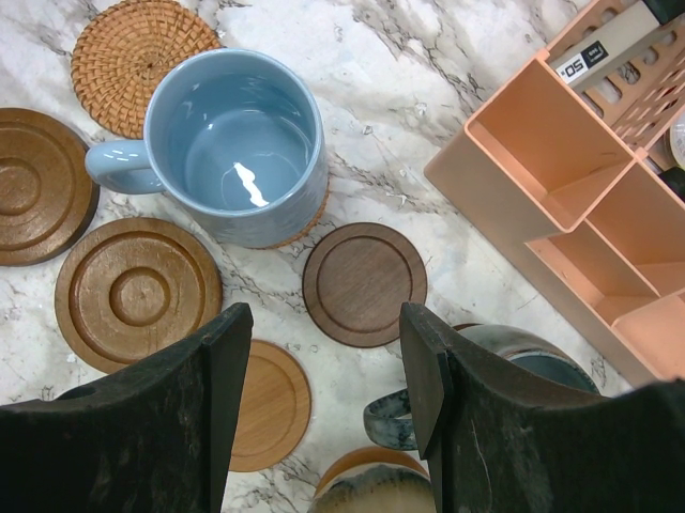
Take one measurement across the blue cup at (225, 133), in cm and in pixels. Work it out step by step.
True span ≈ 9.0 cm
Edge pixels: (189, 210), (262, 55)
Span in pixels = √((262 - 189)² + (210 - 55)²) = 171 px
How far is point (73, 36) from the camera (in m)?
0.304
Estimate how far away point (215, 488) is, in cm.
10.4
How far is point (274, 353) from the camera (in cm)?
29.2
